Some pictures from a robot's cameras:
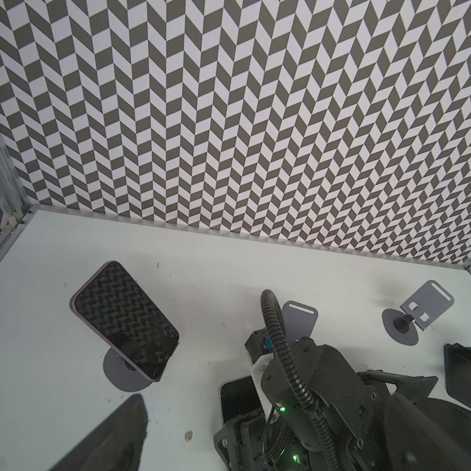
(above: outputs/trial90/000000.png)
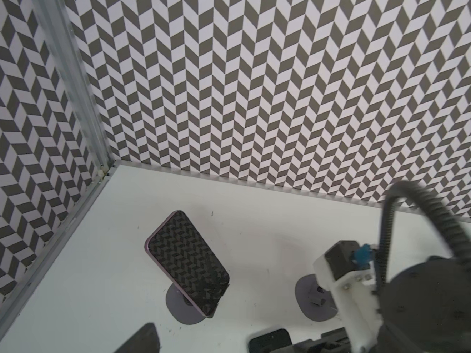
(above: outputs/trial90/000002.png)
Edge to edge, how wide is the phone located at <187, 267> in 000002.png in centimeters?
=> 7.3
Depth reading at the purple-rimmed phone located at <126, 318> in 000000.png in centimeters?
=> 31.9
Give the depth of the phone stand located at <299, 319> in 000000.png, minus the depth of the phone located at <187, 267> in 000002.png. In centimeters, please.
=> 8.2
